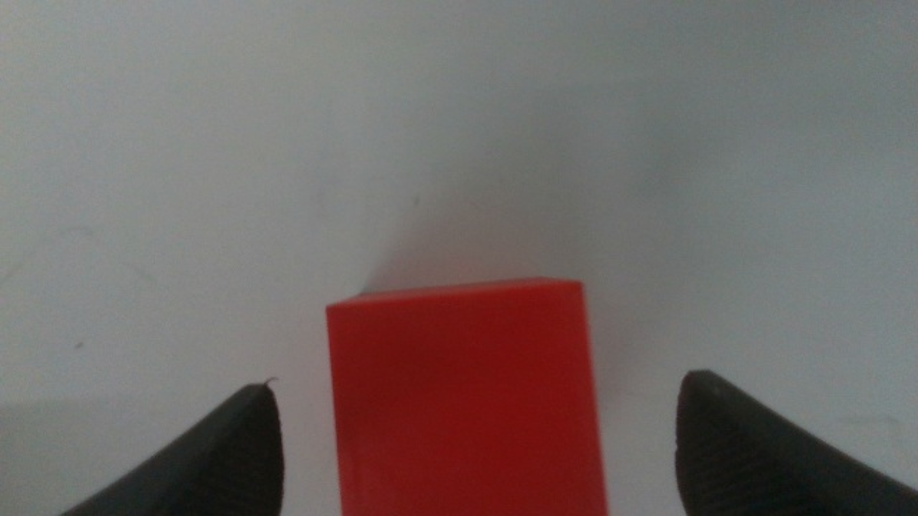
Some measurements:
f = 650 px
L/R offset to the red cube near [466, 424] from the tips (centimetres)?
0.4 cm to the left.
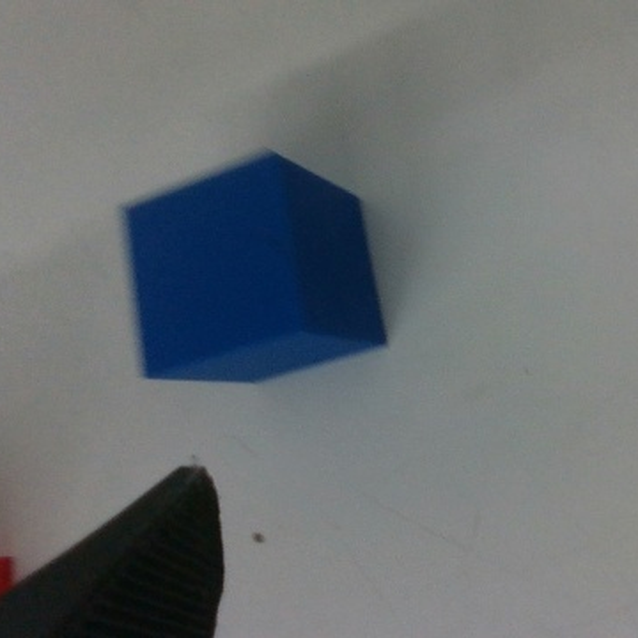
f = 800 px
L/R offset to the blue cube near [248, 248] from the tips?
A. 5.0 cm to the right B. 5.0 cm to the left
B. 5.0 cm to the left
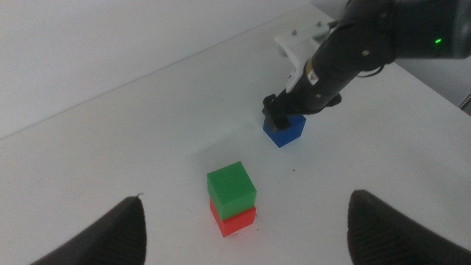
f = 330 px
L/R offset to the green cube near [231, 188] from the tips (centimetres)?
0.9 cm to the left.
